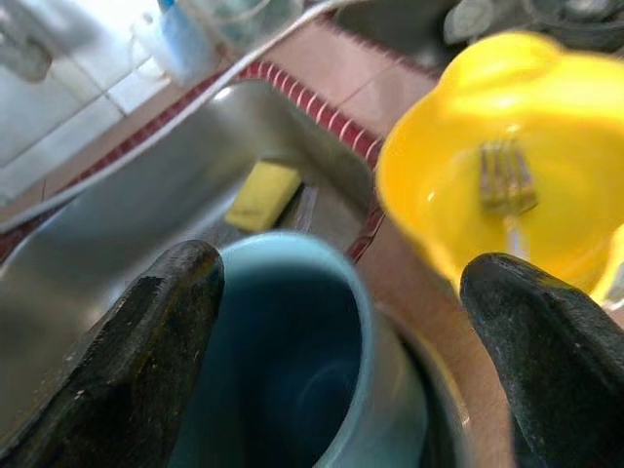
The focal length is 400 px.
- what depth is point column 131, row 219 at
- About 19.5 inches
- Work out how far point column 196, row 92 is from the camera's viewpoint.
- About 17.9 inches
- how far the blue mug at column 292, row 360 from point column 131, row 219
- About 15.3 inches
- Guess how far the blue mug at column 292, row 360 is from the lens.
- About 7.2 inches
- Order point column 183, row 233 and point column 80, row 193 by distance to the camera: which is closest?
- Point column 80, row 193
